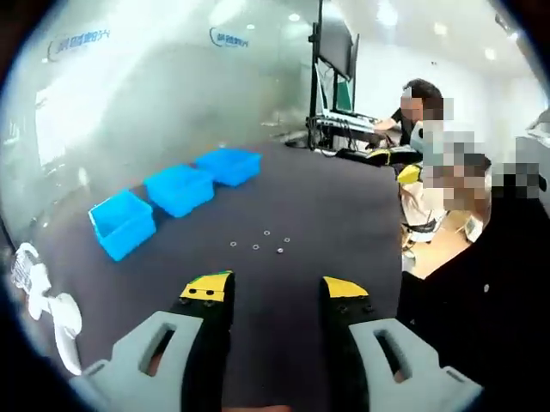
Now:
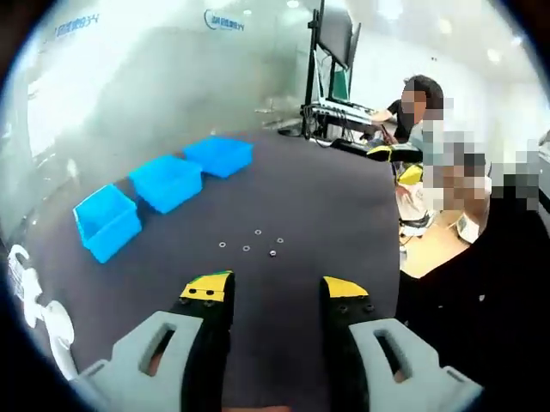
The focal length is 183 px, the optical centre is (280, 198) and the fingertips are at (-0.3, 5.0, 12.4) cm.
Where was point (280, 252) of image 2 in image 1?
[287, 251]
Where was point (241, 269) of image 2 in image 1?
[244, 269]
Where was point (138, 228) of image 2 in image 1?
[153, 230]
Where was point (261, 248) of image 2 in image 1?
[269, 247]
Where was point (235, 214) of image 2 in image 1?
[245, 217]
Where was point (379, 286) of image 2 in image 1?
[380, 287]
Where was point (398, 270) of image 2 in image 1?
[400, 271]
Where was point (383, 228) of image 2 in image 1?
[383, 231]
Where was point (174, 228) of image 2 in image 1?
[187, 231]
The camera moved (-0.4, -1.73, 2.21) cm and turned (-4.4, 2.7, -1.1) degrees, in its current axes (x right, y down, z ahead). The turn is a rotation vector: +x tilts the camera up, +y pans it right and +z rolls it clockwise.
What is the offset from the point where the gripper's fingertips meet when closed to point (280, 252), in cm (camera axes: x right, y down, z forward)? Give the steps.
Same point in image 1: (287, 251)
Lens distortion: small
With the camera's turn undone = (287, 251) rotated by (4.4, -2.7, 1.1) degrees = (277, 236)
Disparity in y = 236 - 252 = -16 px
Pixels from centre = 236 - 198 = 38 px
Depth = (focal length × move down - pixels from centre × move ahead) / disparity = (183 × (-1.73) - 38 × 2.21) / (-16) = (-316.59 - 83.98) / (-16) = -400.57 / (-16) = 25.0 cm
Right of the camera ≈ 0.1 cm
Down from the camera ≈ 7.7 cm
From the fingertips = (right, down, depth) - fingertips = (0.1, 7.7, 25.0) - (-0.3, 5.0, 12.4) = (0.4, 2.7, 12.6) cm
Is that point where the fingertips would close? no
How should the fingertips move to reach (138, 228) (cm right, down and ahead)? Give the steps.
Same point in image 1: (153, 230)
Lens distortion: too large to triangulate
Estimated depth ≈ 24.1 cm
Right of the camera ≈ -24.4 cm
Down from the camera ≈ 5.3 cm
From the fingertips = (right, down, depth) - fingertips = (-24.4, 5.3, 24.1) - (-0.3, 5.0, 12.4) = (-24.1, 0.3, 11.7) cm
Is that point where the fingertips would close? no
